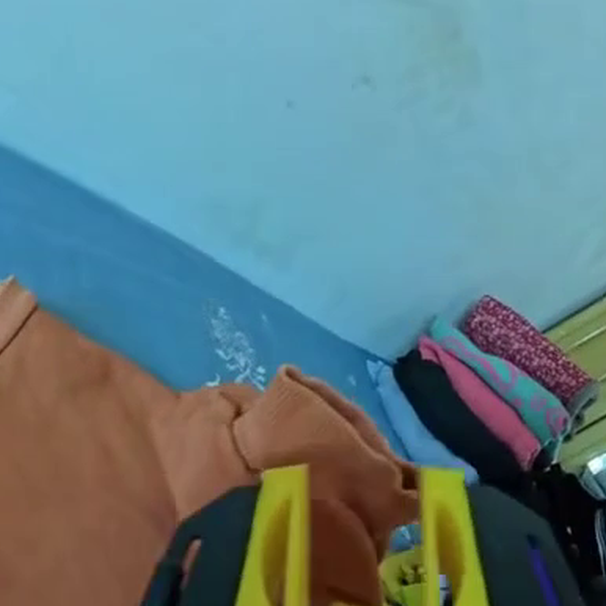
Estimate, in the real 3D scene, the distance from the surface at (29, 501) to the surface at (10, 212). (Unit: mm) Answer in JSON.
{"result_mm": 392}
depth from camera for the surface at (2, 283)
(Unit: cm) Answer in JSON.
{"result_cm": 39.8}
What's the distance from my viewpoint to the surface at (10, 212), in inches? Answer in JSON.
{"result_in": 20.8}
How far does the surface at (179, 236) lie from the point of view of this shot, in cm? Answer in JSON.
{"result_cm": 90.4}
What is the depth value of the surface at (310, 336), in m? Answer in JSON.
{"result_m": 1.165}
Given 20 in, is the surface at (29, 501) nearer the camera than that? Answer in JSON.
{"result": true}
